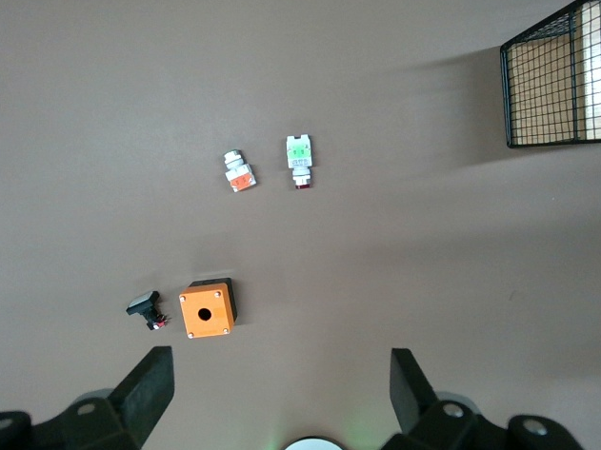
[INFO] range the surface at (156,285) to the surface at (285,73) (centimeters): 42
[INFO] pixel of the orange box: (207,311)
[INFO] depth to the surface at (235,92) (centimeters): 59
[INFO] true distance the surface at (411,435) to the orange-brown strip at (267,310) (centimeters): Not in view
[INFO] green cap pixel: Not in the image
